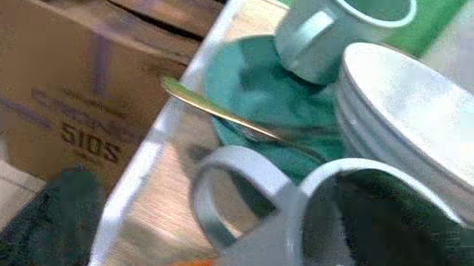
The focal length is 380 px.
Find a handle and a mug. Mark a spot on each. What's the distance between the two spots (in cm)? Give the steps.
Handle: at (320, 22), depth ≈ 25.0 cm
Mug: at (343, 16), depth ≈ 25.3 cm
Offset in the image plane ≈ 1.7 cm
Depth offset = 25.3 - 25.0 = 0.3 cm
Total distance = sqrt(offset in the image plane^2 + depth offset^2) = sqrt(1.7^2 + 0.3^2) = 1.7 cm
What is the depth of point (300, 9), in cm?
27.6
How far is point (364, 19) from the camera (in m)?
0.245
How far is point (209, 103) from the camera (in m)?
0.256
